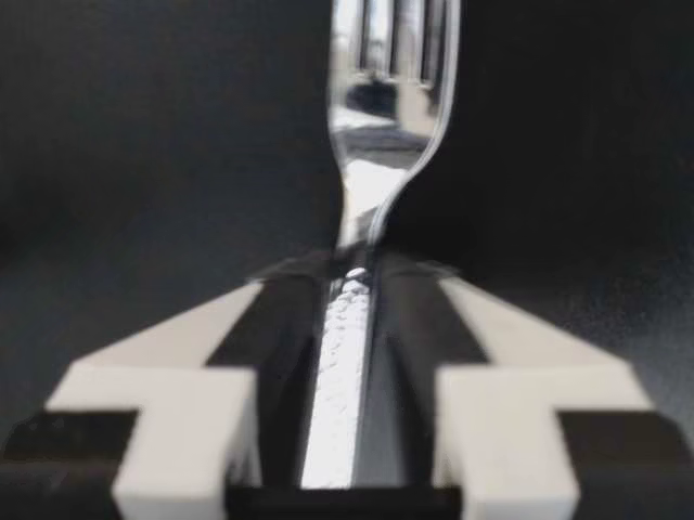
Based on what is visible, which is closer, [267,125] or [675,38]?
[675,38]

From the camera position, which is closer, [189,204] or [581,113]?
[581,113]

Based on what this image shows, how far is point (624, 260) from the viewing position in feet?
0.44

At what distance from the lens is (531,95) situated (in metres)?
0.13

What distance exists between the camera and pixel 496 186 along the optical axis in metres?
0.14

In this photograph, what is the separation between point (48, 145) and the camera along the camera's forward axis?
16.9 centimetres

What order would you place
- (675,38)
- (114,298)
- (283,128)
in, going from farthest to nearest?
(114,298) > (283,128) > (675,38)

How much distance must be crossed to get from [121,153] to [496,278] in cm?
9.1

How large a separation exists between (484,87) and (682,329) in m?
0.06

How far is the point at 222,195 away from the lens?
0.520 feet

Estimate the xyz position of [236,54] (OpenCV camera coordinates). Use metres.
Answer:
(-0.022, -0.045, 0.145)

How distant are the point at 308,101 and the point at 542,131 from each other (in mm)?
47

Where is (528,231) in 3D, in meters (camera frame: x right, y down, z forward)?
(0.037, -0.008, 0.139)

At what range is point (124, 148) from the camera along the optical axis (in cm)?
16.3

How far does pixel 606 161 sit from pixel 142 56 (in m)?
0.10

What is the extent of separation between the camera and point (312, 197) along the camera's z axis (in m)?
0.15

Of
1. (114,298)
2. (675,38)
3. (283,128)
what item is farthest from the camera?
(114,298)

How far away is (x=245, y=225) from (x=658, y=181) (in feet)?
0.29

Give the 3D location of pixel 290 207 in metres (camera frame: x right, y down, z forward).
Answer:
(-0.012, -0.014, 0.154)

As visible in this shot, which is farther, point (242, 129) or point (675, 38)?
point (242, 129)

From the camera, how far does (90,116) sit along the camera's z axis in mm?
164

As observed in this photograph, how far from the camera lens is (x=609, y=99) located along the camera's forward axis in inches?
4.96

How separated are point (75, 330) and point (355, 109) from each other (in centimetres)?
10.3
